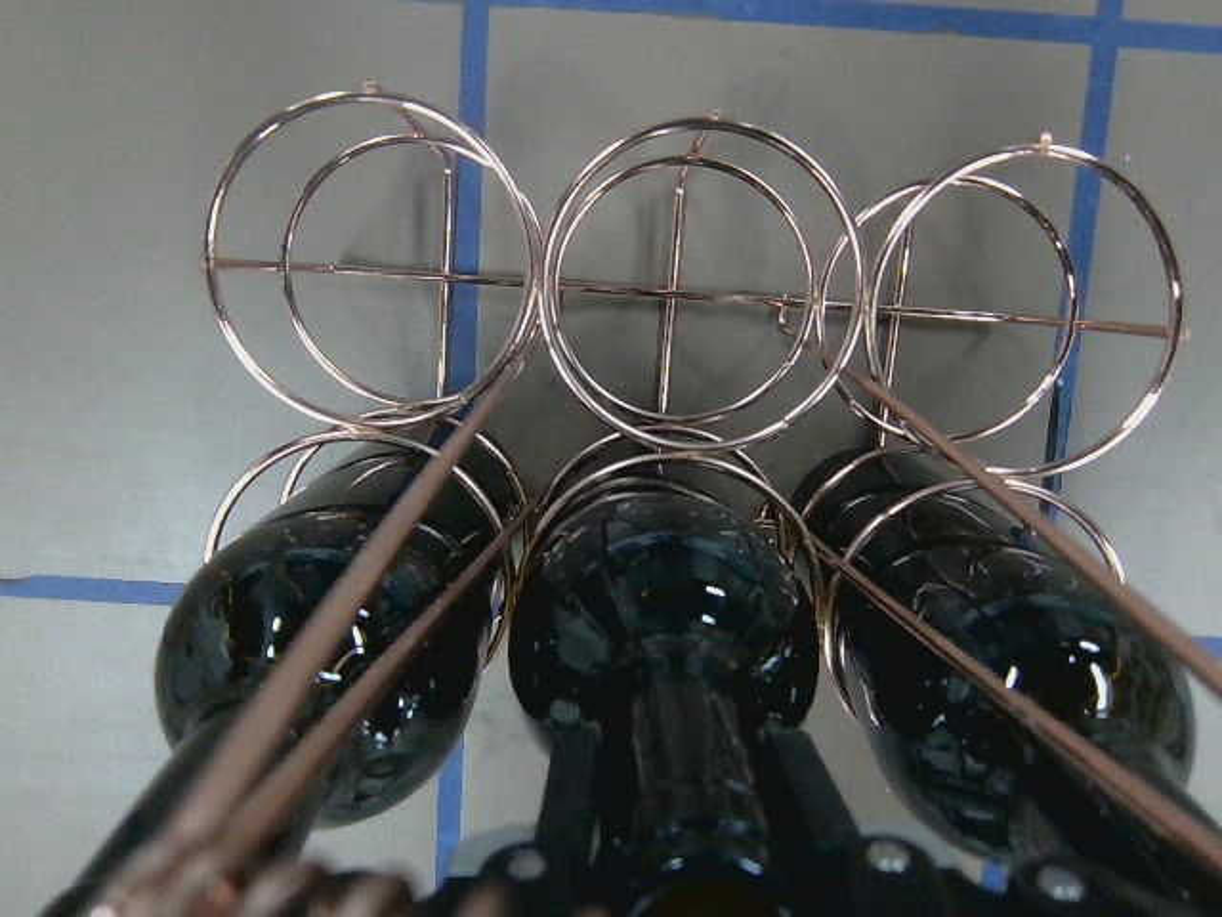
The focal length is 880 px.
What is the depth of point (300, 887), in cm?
11.3
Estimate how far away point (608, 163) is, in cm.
32.8
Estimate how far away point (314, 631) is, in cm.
17.8
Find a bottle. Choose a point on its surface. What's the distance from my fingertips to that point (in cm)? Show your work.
Where the fingertips would meet: at (682, 784), depth ≈ 16.0 cm
Bottle: at (663, 631), depth ≈ 17.8 cm
Ahead = object depth - fingertip depth = 17.8 - 16.0 = 1.8 cm
Right of the fingertips ≈ -0.3 cm
Down from the fingertips ≈ -2.4 cm
Distance = sqrt(ahead^2 + right^2 + down^2) = sqrt(1.8^2 + (-0.3)^2 + (-2.4)^2) = 3.0 cm
